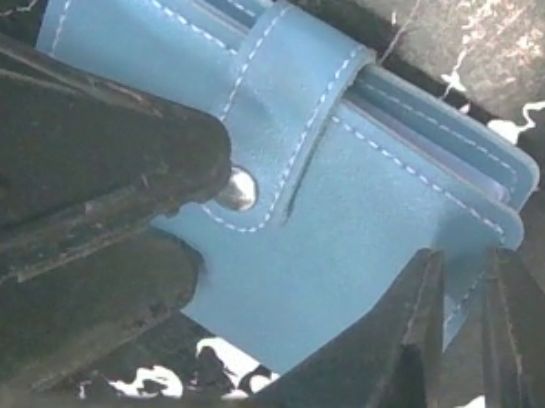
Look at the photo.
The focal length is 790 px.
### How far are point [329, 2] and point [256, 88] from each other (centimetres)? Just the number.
2.9

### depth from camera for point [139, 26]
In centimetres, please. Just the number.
16.2

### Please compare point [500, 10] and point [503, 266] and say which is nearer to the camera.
point [503, 266]

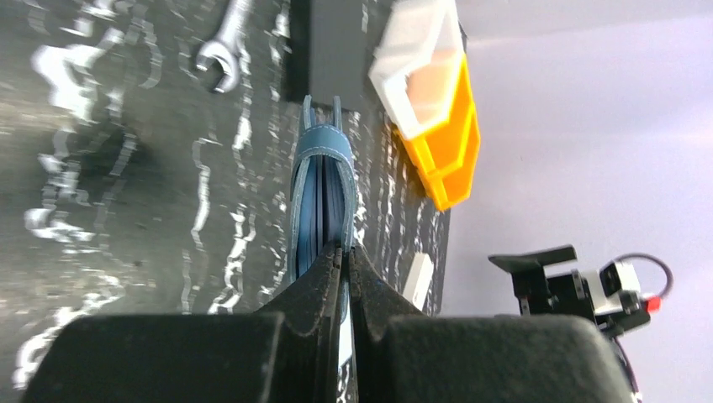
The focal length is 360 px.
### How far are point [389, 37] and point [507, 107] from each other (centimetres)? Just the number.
52.2

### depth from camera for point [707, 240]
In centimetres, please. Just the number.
70.7

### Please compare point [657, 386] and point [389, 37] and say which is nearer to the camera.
point [389, 37]

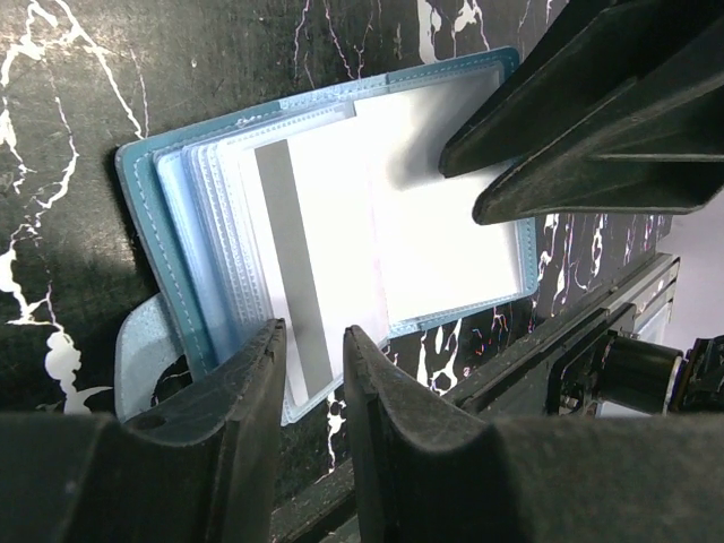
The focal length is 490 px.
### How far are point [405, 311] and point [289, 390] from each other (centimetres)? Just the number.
6.3

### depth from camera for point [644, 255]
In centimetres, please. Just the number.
55.7

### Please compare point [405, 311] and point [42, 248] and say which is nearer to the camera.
point [42, 248]

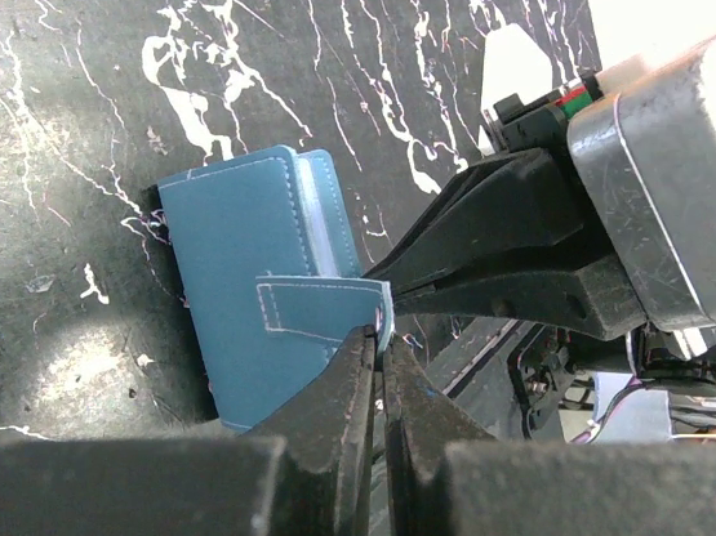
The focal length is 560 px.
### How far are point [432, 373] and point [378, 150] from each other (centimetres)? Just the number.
14.5

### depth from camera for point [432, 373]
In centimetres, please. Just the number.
35.9

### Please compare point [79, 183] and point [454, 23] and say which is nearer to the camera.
point [79, 183]

